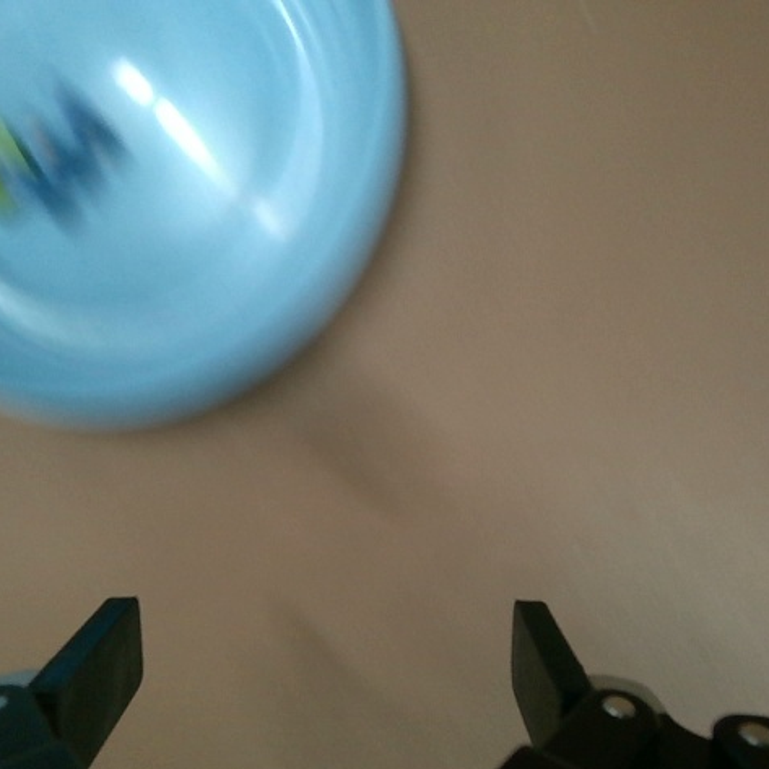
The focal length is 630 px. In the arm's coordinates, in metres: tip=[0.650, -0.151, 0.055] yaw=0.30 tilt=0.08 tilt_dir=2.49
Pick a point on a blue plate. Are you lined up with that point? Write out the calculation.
Blue plate: at (112, 204)
Spot straight below the gripper: (344, 572)
Offset right in the image ≈ -0.076 m
Offset up in the image ≈ 0.128 m
Image right, in the arm's axes = (cos(yaw), sin(yaw)) = (cos(0.30), sin(0.30)) = (0.955, 0.296)
Image up, in the arm's axes = (-sin(yaw), cos(yaw)) = (-0.296, 0.955)
Move = offset right * image right + offset up * image up = -0.076 * (0.955, 0.296) + 0.128 * (-0.296, 0.955) = (-0.110, 0.100) m
Goal = tip + move = (0.650, -0.151) + (-0.110, 0.100) = (0.540, -0.051) m
Length of the move = sqrt((-0.110)^2 + 0.100^2) = 0.149 m
Lined up (within 0.02 m)? 0.149 >= 0.02, so no
